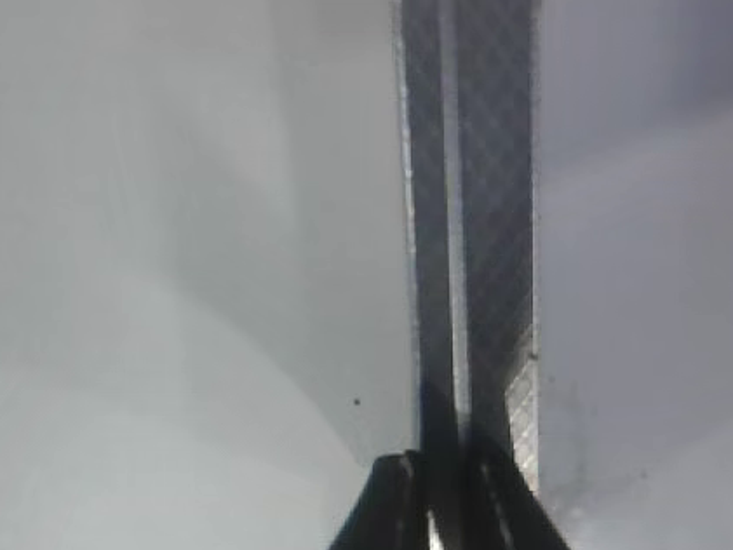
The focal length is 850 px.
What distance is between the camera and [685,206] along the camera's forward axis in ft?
0.377

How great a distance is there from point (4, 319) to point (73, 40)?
41 millimetres

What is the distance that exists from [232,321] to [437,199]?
34 mm

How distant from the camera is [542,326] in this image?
0.401 ft

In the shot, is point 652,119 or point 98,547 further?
point 98,547

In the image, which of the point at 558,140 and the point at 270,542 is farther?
the point at 270,542

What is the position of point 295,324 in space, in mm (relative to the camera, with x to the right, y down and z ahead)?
(-10, 7, 124)

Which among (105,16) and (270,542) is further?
(270,542)

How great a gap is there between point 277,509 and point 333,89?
66 mm

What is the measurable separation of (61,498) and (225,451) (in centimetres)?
2.7

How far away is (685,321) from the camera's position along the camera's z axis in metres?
0.121

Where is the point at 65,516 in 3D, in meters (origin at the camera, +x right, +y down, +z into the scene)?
(-0.047, 0.038, 0.138)

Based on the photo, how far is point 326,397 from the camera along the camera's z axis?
128mm

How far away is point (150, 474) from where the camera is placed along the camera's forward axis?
0.134 m

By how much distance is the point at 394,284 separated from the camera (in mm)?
122

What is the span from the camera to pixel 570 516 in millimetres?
133

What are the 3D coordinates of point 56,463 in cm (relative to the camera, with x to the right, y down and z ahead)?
(-4.7, 2.9, 13.5)

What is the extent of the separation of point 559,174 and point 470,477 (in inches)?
1.66

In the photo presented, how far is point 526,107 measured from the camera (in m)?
0.112

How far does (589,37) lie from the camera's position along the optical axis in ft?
0.357
